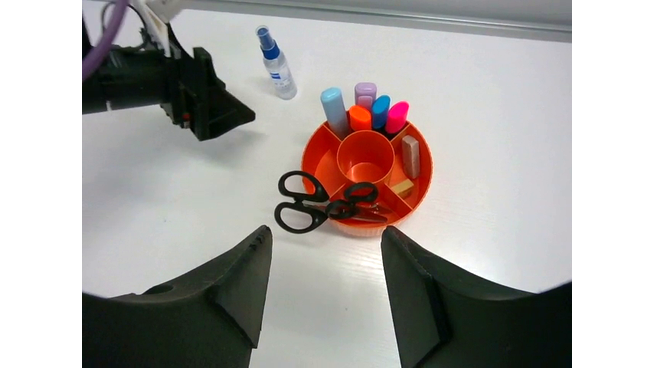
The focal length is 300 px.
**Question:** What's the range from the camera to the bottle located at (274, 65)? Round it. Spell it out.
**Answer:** forty-one centimetres

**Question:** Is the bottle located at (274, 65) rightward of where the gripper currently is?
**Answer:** no

